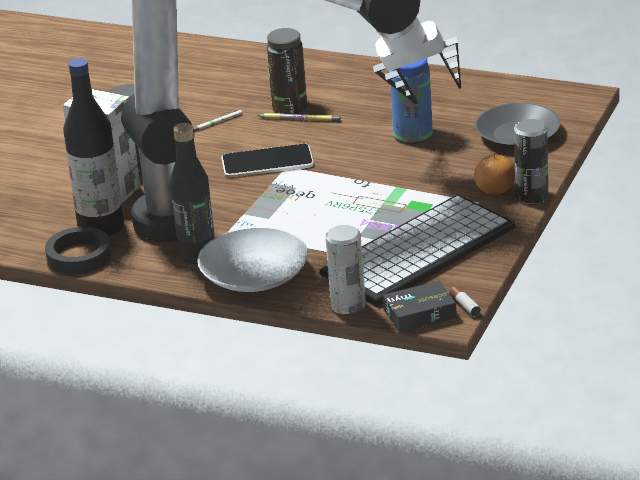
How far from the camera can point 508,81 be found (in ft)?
13.63

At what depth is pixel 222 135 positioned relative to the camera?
4064 millimetres

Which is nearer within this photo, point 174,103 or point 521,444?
point 174,103

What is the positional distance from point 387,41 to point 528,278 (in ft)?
5.25

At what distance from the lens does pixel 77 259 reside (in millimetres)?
3712

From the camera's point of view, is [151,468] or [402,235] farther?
[151,468]

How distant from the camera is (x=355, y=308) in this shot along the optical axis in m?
3.56

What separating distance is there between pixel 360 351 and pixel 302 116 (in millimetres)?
1088

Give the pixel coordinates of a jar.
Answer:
(286, 71)

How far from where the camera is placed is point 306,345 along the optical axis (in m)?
5.10

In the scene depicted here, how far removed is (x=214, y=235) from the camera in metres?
3.73

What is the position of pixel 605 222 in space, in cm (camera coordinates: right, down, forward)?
(65.9, -4.0, 543.3)

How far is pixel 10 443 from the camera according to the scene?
15.981ft

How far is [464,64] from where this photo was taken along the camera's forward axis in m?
6.13

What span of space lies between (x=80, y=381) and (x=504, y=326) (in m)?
0.92

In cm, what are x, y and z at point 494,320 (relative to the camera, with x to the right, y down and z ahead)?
(38.0, 17.5, 512.8)

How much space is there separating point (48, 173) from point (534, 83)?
0.87 meters

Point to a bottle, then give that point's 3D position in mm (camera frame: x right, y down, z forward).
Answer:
(190,197), at (-201, -66, 3656)

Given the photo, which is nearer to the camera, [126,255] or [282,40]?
[126,255]
